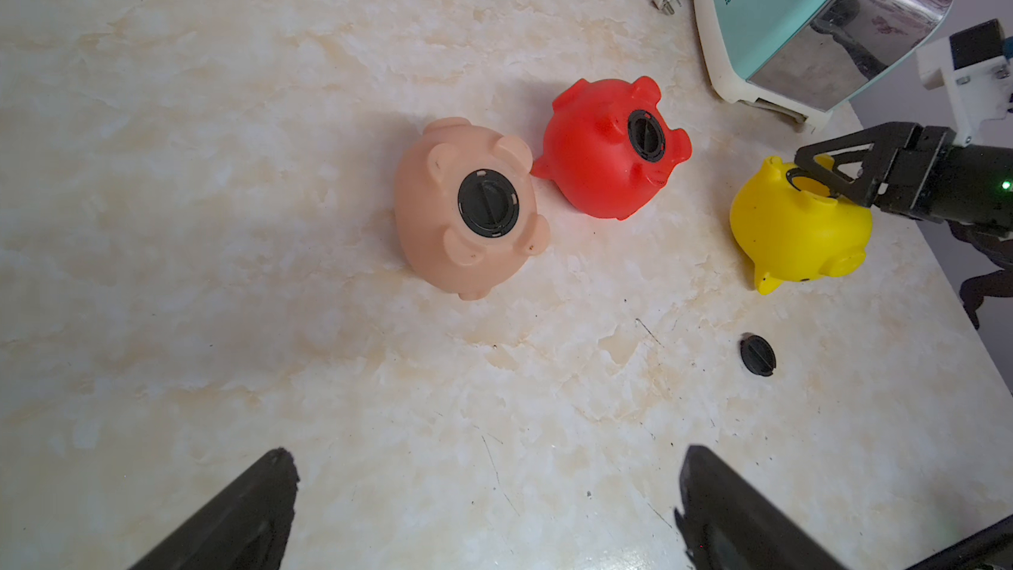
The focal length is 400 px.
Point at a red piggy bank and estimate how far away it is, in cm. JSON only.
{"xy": [612, 154], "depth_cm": 32.0}
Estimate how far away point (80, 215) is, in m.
0.27
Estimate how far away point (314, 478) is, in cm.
26.1
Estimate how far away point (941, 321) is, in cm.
51.0
